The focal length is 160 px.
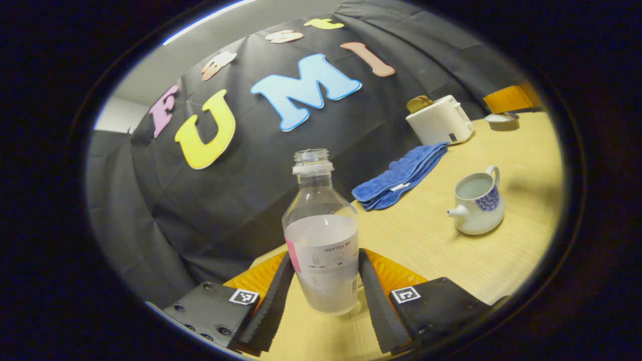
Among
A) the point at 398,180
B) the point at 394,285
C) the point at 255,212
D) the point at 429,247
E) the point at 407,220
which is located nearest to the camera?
the point at 394,285

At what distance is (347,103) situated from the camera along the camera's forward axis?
50.8 cm

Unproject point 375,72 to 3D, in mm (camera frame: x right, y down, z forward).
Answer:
(216, -495, 472)

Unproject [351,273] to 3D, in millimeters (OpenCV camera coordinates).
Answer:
(23, 81, 105)

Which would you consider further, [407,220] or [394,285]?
[407,220]

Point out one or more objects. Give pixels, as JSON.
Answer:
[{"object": "lid", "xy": [499, 118]}, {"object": "white teapot", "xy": [474, 203]}]

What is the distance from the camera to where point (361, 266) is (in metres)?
0.110

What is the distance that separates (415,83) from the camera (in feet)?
1.576

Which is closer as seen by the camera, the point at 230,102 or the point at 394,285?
the point at 394,285

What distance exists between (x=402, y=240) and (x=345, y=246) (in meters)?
0.203

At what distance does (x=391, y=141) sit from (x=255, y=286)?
0.605 metres

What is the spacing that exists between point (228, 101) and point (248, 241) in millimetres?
637

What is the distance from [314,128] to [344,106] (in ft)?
0.479

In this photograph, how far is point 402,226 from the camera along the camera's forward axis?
0.282 metres

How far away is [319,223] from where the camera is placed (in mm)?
100

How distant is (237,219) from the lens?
1.753ft

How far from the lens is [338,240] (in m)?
0.096

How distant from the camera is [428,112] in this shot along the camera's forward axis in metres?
0.381
